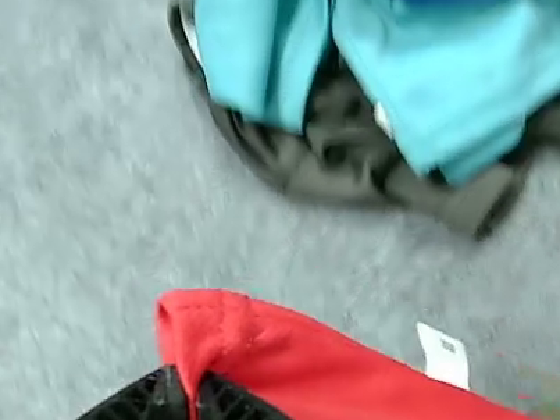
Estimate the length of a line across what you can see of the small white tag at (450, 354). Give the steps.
Actual size ≈ 1.6 cm
Edges: (426, 359), (465, 352)
Apparent size = √((465 - 426)² + (359 - 352)²) = 40 px
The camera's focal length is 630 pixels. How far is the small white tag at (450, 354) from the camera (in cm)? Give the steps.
Distance from the camera = focal length · actual size / apparent size = 630 · 1.6 / 40 = 25.2 cm
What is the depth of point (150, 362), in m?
0.29
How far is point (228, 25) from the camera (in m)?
0.28
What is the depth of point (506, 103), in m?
0.26
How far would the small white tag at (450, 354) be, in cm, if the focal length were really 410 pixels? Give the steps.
Distance from the camera = focal length · actual size / apparent size = 410 · 1.6 / 40 = 16.4 cm
